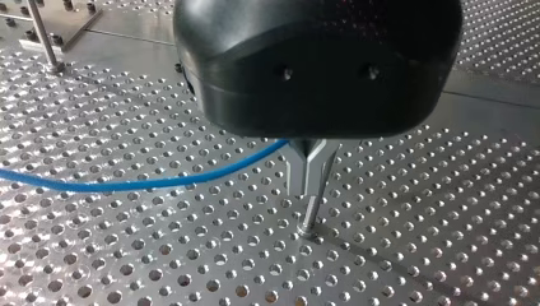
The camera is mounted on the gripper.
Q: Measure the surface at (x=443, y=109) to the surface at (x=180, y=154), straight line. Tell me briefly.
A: Close to 28.9 cm.
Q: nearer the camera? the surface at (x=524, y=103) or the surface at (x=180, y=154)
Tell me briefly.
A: Looks like the surface at (x=180, y=154).
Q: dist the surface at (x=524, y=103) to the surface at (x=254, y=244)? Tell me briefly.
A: 36.5 cm or so.
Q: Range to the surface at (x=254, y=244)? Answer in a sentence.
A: It's about 30.1 cm away.
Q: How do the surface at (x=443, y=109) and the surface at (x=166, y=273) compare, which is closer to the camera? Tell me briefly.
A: The surface at (x=166, y=273), I think.
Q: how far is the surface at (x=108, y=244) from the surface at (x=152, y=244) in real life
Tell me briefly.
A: Looks like 3.3 cm.
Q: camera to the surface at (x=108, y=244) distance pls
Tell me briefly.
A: 28.9 cm from the camera.
